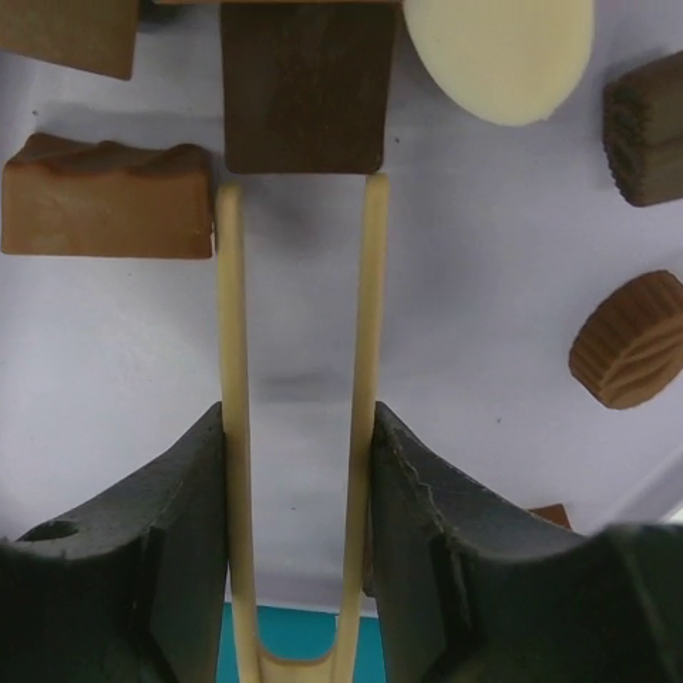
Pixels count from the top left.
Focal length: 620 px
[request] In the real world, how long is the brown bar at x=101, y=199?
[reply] 34 millimeters.
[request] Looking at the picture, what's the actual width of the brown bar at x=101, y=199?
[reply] 21 millimeters.
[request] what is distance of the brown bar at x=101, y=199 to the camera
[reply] 102 millimeters.
